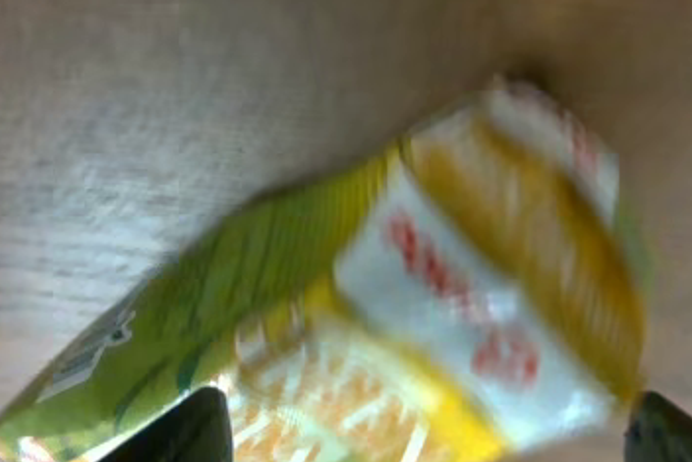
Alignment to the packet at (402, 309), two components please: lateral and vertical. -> left: 0.3cm, up: 1.4cm
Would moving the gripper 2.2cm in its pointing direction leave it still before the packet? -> no
